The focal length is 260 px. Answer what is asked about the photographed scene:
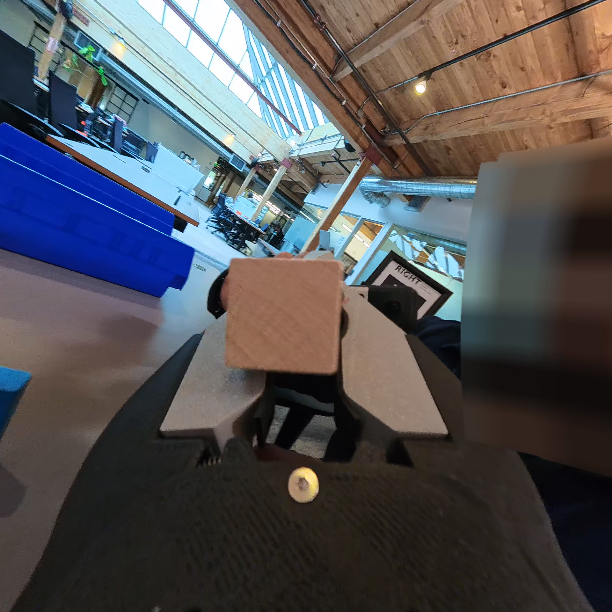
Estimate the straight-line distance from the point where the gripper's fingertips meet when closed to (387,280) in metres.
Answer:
0.801

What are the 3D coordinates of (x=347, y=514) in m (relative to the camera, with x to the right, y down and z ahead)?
(0.007, 0.037, 0.046)

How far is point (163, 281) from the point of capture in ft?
1.313

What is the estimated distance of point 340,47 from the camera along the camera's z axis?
3.079 meters

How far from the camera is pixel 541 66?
7.501 feet

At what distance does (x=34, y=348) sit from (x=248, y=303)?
258 millimetres

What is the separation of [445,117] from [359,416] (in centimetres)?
441.2

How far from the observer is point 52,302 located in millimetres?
272

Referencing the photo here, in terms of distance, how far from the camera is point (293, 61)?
3.513 meters

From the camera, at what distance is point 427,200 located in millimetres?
4419

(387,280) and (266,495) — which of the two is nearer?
(266,495)

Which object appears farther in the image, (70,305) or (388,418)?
(70,305)

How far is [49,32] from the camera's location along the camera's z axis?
15.345ft

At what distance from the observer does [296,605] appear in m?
0.037

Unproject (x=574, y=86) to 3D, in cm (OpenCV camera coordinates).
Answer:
(230.6, -188.4, 220.7)

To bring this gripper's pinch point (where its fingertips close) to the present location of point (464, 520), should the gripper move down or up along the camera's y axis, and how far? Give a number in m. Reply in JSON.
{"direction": "down", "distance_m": 0.052}

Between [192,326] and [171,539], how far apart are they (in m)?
0.391

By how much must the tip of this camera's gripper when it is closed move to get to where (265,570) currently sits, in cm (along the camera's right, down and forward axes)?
(-0.6, 5.5, -11.3)

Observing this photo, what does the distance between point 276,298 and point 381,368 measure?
39 mm

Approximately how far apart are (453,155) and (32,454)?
4.850 m

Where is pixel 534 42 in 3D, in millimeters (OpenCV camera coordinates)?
(1929, -2222, 2165)

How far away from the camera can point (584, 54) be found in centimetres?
204.3

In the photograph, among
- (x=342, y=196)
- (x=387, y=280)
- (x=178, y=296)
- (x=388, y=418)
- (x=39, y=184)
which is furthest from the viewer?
(x=342, y=196)

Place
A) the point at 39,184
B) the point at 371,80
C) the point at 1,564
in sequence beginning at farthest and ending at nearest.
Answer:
the point at 371,80
the point at 39,184
the point at 1,564

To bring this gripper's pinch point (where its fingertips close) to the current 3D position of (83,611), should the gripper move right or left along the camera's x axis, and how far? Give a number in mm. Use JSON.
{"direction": "left", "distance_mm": 31}

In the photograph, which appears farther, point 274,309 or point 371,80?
point 371,80

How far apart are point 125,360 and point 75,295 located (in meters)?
0.118
